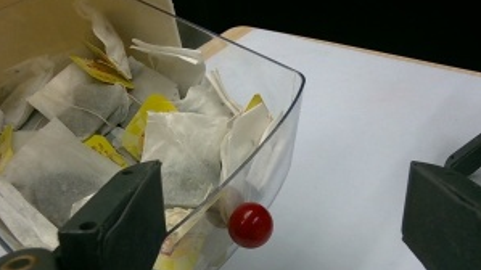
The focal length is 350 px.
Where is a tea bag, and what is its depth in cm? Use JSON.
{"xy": [185, 135], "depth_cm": 15.4}
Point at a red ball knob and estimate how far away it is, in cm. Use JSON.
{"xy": [251, 224], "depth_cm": 12.8}
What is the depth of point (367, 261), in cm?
24.2
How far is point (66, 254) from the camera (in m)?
0.065
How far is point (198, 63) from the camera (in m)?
0.174
